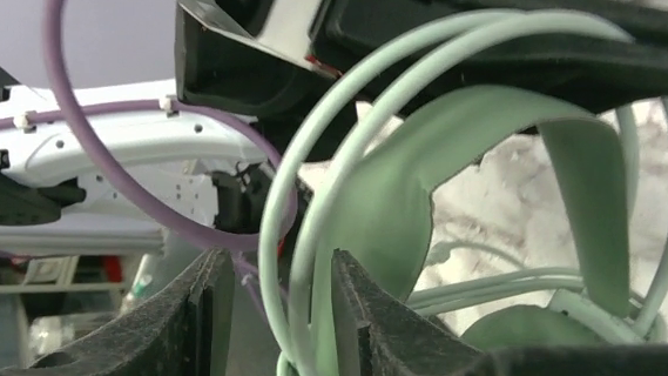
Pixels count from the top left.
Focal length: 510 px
Prompt: If the hand keeps moving straight where it points, how far until the fingertips are level with the mint-green headset in centimeters?
Response: 1.6

Prompt: How far must I translate sideways so my jaws align with the mint-green headset in centimeters? Positive means right.
Response: +2.8

